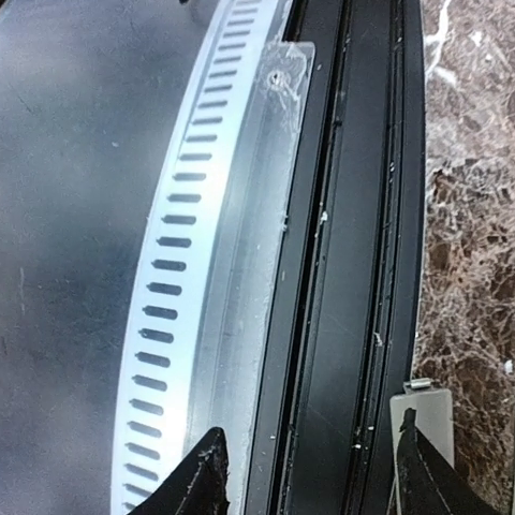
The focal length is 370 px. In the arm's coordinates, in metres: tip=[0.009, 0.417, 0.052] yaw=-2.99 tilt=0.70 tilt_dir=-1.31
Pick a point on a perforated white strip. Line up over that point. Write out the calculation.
Perforated white strip: pixel (162, 332)
Spot straight below the gripper: (323, 416)
Offset right in the picture ≈ -0.070 m
Offset up in the picture ≈ 0.033 m
Picture right, in the arm's axes = (cos(yaw), sin(yaw)) = (cos(-2.99), sin(-2.99)) = (-0.989, -0.151)
Picture up, in the arm's axes = (-sin(yaw), cos(yaw)) = (0.151, -0.989)
Move = offset right · picture right + offset up · picture up = -0.070 · (-0.989, -0.151) + 0.033 · (0.151, -0.989) = (0.074, -0.022) m
New position = tip + move = (0.009, 0.417) + (0.074, -0.022) = (0.083, 0.395) m
Distance to move = √(0.074² + (-0.022)²) = 0.077 m
Lined up before the move (within 0.02 m)? 0.077 ≥ 0.02, so no
